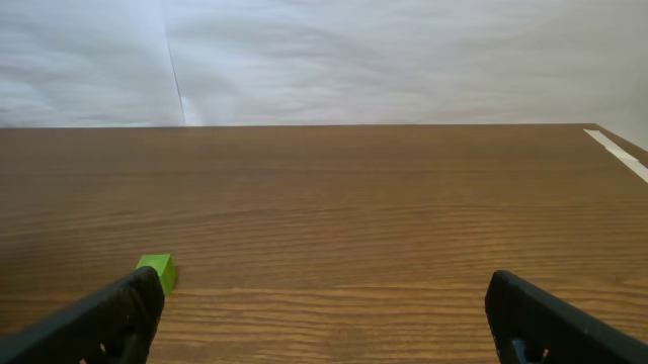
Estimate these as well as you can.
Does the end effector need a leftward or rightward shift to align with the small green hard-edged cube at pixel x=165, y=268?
Left

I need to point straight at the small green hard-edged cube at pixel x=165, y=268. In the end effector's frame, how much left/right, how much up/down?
Left 145 millimeters and down 134 millimeters

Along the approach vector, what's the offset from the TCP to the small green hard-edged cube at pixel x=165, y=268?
151 millimeters

